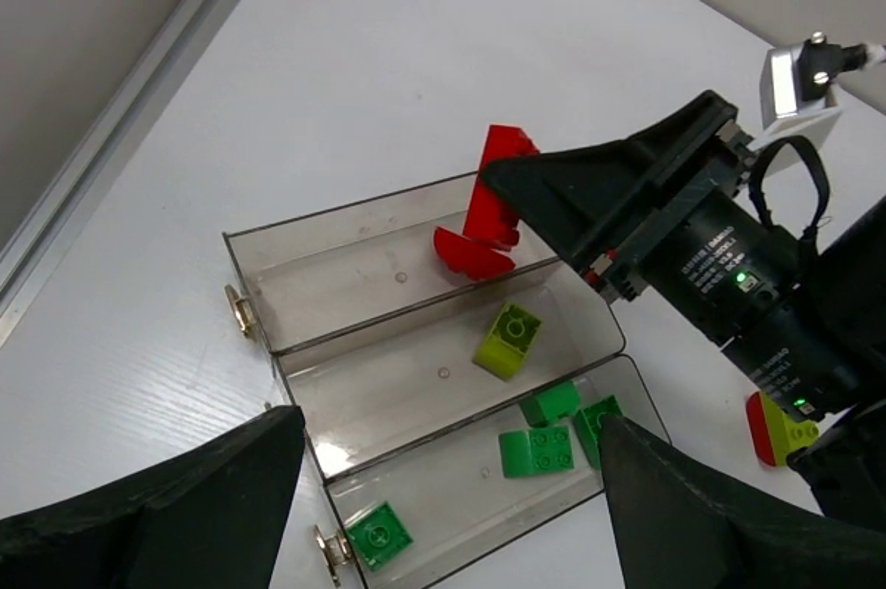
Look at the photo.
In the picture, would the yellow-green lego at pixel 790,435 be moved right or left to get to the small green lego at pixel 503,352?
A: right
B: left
B
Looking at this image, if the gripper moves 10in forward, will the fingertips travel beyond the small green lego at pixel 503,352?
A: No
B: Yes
B
